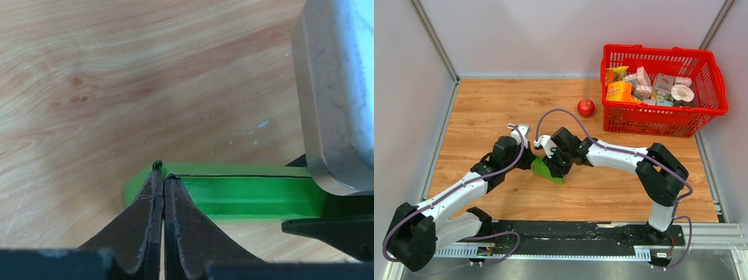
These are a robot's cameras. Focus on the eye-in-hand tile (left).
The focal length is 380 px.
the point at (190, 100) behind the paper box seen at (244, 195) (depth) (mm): 84
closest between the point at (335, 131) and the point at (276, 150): point at (335, 131)
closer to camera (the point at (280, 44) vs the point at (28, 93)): point at (28, 93)
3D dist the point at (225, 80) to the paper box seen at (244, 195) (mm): 112
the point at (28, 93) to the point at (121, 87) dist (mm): 55
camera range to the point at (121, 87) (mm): 233
